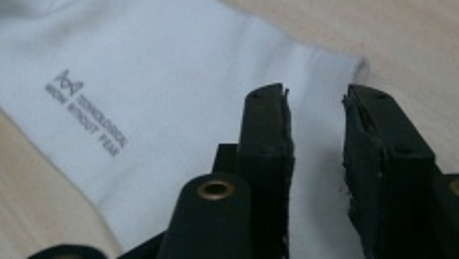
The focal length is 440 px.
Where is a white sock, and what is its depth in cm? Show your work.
Pixel: (120, 63)
Endpoints: (110, 227), (243, 15)
Size in the image = √((243 − 110)² + (227 − 15)²) = 250 px
Actual size ≈ 8.3 cm
Depth = focal length × actual size ÷ size in the image = 440 × 8.3 ÷ 250 = 14.6 cm
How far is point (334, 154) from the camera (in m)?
0.107
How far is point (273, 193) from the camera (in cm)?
7.4
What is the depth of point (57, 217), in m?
0.135
